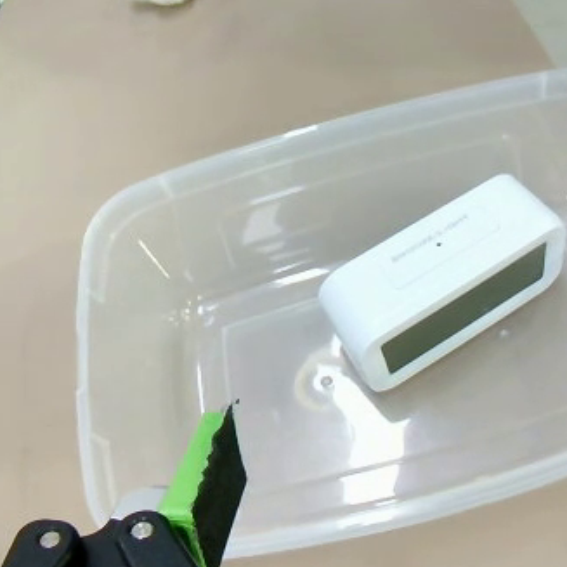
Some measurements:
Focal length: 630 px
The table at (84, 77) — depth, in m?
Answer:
0.577
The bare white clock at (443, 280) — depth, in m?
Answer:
0.319
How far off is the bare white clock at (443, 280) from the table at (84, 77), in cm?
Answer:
46.1
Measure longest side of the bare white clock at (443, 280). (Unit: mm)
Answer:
132
